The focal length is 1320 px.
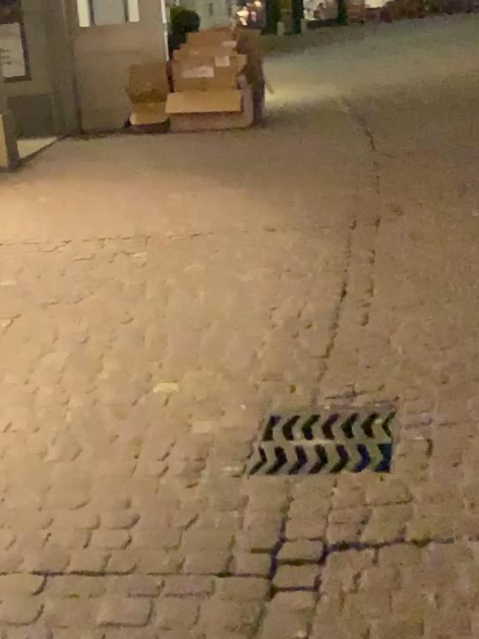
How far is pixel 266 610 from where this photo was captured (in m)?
2.66

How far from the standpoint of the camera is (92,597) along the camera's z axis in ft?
9.04

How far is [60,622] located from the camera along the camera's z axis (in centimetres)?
266

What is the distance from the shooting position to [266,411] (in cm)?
373

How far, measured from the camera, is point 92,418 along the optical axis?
3.79 m

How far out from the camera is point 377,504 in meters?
3.08
